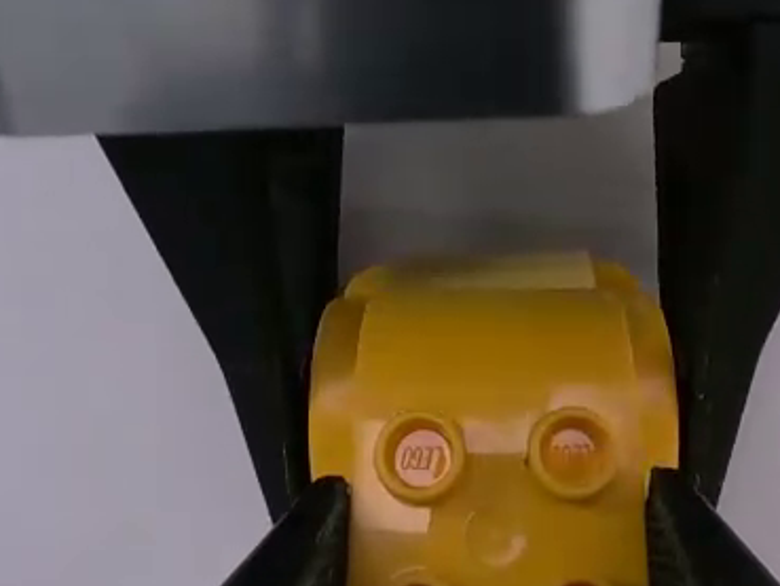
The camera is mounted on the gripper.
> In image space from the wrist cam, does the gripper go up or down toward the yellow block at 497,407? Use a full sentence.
In the wrist camera frame, the gripper points at the yellow block at 497,407 by going up.
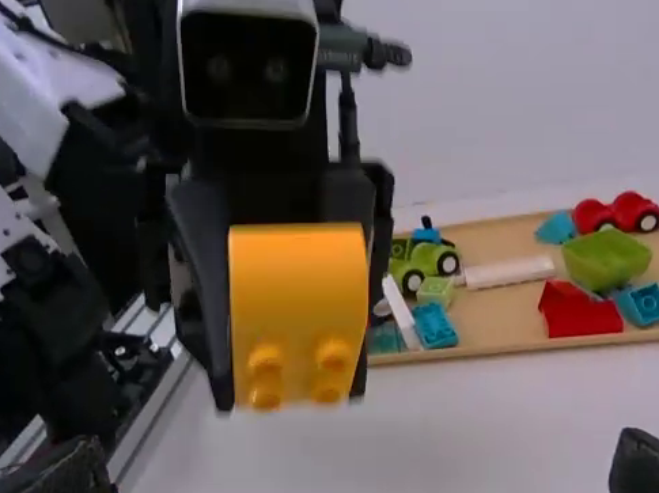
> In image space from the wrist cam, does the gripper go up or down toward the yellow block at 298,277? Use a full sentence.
In the wrist camera frame, the gripper points at the yellow block at 298,277 by going up.
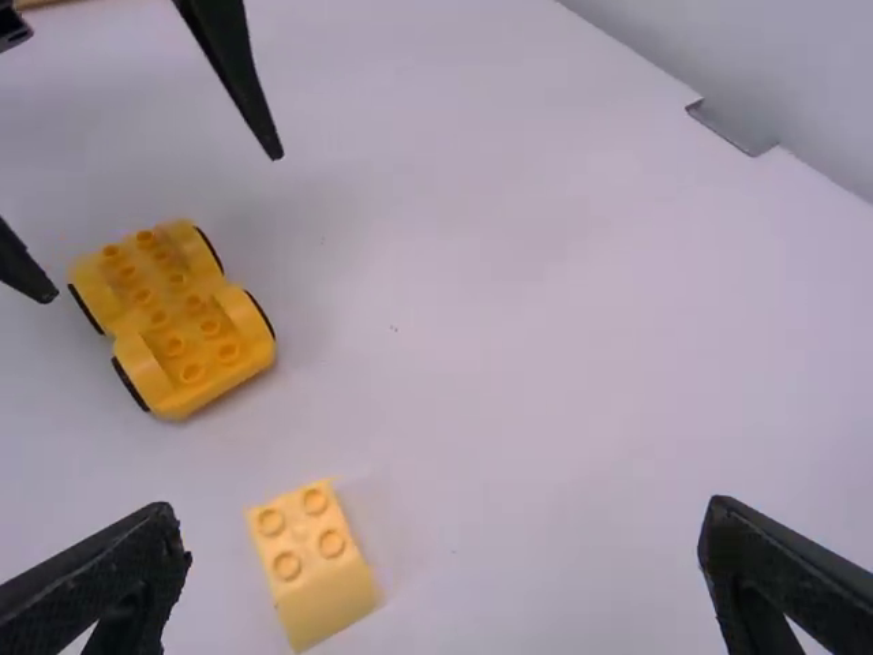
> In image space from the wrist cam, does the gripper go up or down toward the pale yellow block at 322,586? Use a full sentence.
In the wrist camera frame, the gripper points at the pale yellow block at 322,586 by going down.
